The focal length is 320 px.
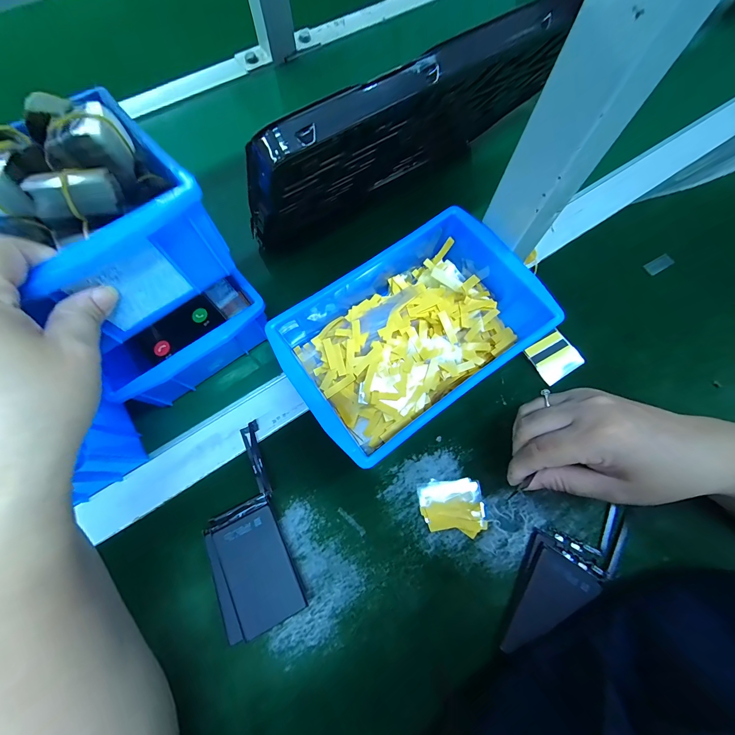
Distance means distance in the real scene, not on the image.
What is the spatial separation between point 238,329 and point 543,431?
0.769 feet

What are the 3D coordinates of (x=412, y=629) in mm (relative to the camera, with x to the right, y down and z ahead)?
(33, 195, 236)

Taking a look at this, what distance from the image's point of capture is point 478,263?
0.933 feet

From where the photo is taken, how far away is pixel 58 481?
5.36 inches

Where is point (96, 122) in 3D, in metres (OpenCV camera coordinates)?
(-0.162, -0.146, 0.190)

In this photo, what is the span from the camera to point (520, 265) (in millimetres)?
259

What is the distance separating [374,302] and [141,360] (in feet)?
0.71

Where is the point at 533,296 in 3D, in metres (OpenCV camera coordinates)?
(0.132, -0.057, 0.253)

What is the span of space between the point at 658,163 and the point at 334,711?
0.62 m

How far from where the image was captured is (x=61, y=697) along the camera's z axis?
0.13 m

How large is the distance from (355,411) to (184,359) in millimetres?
138

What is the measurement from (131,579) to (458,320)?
0.33 m

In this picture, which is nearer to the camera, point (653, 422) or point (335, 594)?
point (653, 422)

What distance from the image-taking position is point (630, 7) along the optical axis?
134mm

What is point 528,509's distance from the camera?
262mm

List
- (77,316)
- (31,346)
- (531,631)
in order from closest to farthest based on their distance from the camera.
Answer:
(31,346), (77,316), (531,631)

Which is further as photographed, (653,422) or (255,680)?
(255,680)

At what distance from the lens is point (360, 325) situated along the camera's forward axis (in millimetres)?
278

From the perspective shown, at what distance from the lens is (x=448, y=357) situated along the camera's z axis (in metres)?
0.27

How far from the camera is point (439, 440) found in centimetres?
28.0

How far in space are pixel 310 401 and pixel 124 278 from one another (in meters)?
0.13

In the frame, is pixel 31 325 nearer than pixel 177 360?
Yes

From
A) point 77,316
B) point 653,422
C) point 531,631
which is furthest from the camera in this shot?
point 531,631
